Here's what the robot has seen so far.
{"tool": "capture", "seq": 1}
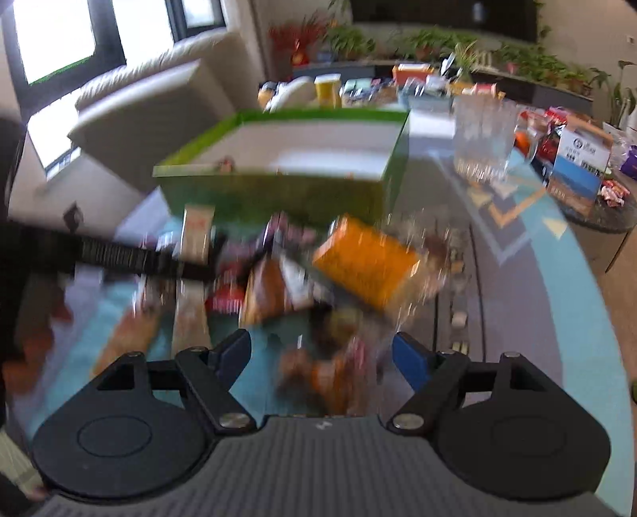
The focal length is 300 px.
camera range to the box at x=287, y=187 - 24.8 cm.
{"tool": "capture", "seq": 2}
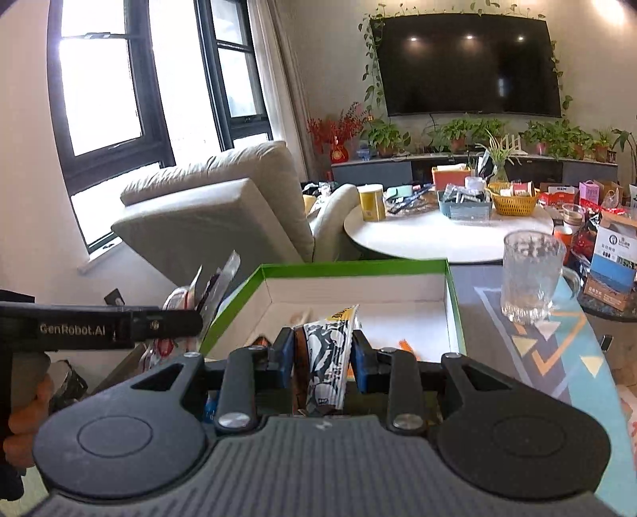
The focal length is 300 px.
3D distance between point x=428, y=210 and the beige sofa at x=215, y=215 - 70.6 cm.
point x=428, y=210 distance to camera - 97.0 cm.
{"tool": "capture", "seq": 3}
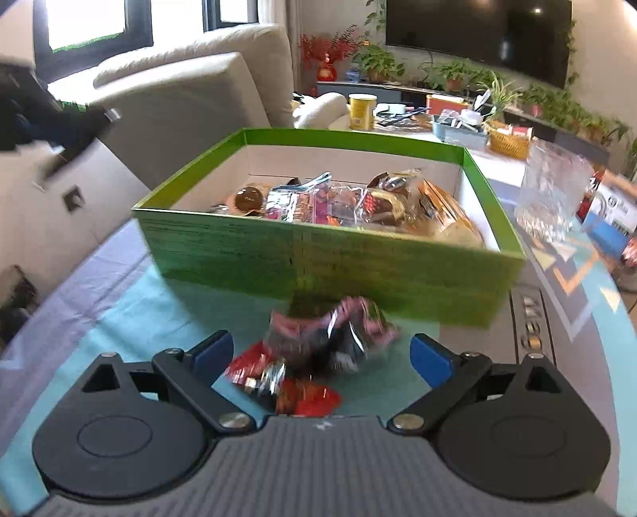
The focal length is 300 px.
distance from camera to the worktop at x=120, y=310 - 19.8 cm.
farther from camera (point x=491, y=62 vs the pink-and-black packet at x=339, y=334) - Point x=491, y=62.
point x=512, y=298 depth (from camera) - 20.5 cm.
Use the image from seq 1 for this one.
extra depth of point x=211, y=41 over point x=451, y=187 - 17.5 cm.
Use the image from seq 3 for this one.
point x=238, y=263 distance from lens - 19.2 cm.
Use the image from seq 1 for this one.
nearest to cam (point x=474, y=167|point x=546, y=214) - Point x=546, y=214.
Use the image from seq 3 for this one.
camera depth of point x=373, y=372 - 16.4 cm.
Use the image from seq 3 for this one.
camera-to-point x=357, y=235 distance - 15.6 cm.
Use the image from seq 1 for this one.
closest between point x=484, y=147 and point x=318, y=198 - Point x=318, y=198.
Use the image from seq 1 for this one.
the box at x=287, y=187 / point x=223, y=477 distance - 23.4 cm.
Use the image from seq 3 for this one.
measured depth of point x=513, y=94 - 162.1 cm.
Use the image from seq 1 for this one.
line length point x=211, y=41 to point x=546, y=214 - 70.2 cm.
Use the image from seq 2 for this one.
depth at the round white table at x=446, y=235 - 77.4 cm.
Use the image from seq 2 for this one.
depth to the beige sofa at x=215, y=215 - 60.8 cm.
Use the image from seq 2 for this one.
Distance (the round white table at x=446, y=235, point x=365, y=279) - 48.5 cm.
